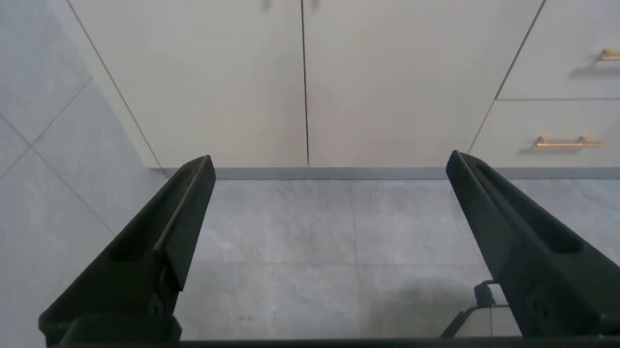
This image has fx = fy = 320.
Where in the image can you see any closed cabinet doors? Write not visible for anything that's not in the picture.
388,78
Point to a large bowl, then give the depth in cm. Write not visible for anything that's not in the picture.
not visible
